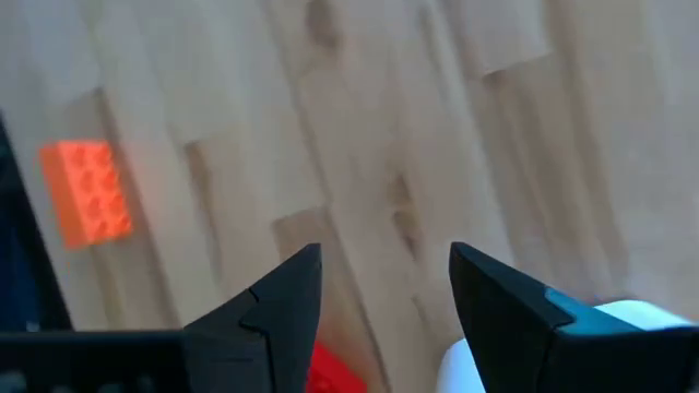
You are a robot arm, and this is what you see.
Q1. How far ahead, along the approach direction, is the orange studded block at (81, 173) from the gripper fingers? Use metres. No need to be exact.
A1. 0.11 m

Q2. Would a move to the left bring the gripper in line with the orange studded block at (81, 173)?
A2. Yes

